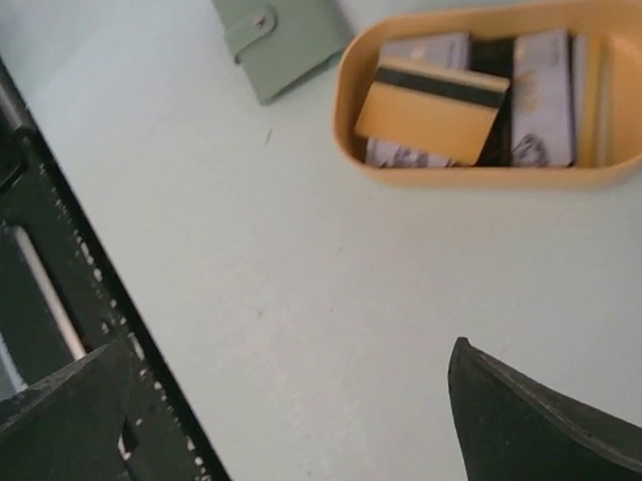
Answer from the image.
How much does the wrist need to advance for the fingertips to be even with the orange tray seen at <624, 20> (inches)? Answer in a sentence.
The orange tray seen at <624, 20> is 9.4in ahead.
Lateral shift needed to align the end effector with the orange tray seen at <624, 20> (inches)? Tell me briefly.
Should be 7.5in to the right.
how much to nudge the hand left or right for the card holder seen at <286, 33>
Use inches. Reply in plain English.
Roughly 0.1in to the left for the card holder seen at <286, 33>.
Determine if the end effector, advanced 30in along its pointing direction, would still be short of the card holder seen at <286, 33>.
No
